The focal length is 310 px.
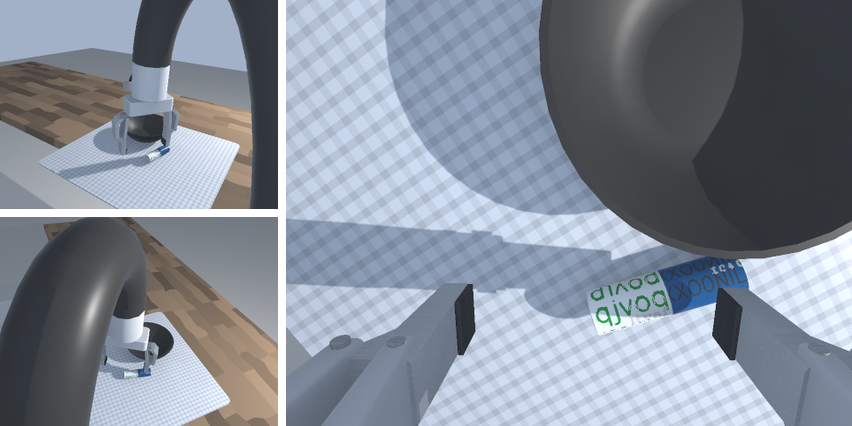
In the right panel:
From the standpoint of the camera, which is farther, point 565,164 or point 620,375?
point 620,375

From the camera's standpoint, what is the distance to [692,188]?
5.34 inches

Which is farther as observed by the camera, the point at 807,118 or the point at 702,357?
the point at 702,357

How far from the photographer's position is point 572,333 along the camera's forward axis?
16.5cm

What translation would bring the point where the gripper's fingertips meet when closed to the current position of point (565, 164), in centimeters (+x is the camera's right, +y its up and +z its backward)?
(-1.2, 6.2, -2.1)

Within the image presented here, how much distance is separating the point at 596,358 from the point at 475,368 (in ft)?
0.216

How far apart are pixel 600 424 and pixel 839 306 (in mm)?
139

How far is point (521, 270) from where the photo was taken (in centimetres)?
15.9

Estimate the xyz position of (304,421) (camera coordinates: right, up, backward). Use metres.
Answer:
(-0.058, -0.045, -0.069)

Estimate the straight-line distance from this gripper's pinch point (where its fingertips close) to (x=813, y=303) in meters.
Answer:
0.118

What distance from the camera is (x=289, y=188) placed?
153 millimetres

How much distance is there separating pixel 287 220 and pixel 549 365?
0.499 ft

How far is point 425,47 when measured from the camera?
0.459ft

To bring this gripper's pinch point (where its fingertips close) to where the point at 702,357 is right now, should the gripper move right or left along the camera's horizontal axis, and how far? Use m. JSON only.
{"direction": "right", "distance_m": 0.060}

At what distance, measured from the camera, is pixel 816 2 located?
0.125 m

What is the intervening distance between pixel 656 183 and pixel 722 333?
6.3 cm

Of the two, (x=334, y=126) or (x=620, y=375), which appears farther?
(x=620, y=375)

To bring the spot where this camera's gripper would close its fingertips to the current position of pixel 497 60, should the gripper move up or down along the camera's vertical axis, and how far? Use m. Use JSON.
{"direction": "up", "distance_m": 0.107}

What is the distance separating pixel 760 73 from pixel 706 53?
0.083ft

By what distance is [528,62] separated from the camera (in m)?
0.140

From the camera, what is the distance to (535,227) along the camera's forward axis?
15.5cm

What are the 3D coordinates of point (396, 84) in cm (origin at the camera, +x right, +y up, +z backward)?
(-7.9, 5.9, -14.3)

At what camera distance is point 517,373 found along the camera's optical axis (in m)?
0.171

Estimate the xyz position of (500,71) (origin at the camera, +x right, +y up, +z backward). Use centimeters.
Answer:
(-3.1, 6.3, -14.1)

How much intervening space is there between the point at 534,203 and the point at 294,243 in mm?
124
